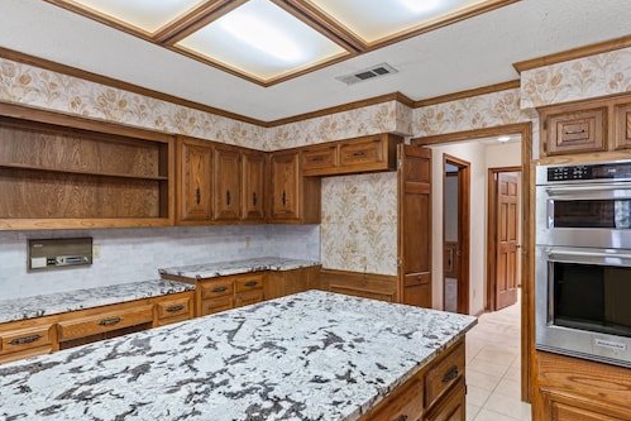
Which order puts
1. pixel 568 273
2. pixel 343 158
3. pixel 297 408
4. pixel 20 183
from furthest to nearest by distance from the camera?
pixel 343 158 → pixel 20 183 → pixel 568 273 → pixel 297 408

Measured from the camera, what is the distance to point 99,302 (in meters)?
2.59

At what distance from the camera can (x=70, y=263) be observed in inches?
115

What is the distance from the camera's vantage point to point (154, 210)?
353cm

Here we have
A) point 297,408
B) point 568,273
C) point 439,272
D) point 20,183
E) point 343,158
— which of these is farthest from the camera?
point 439,272

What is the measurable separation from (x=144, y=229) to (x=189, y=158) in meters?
0.78

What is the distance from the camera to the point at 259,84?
297 cm

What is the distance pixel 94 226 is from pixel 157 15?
1.65 meters

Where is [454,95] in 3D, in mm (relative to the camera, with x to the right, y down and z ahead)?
(1197, -991, 3304)

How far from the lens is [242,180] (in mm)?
3981

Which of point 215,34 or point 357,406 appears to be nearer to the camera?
point 357,406

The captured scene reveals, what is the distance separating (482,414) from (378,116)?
8.28 ft

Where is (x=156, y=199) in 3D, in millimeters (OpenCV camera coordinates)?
(-1525, -106, 3543)

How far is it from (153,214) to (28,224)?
1121 millimetres

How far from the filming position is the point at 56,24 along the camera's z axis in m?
2.04

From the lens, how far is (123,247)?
329 centimetres

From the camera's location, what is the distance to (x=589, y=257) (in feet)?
7.16

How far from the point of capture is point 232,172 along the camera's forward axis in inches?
153

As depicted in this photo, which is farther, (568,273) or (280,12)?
(568,273)

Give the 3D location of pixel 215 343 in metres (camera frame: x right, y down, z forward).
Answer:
(-0.39, 0.51, 1.42)

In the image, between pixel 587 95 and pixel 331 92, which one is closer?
pixel 587 95

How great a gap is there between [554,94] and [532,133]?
0.51 m

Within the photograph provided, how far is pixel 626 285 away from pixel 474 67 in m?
1.66
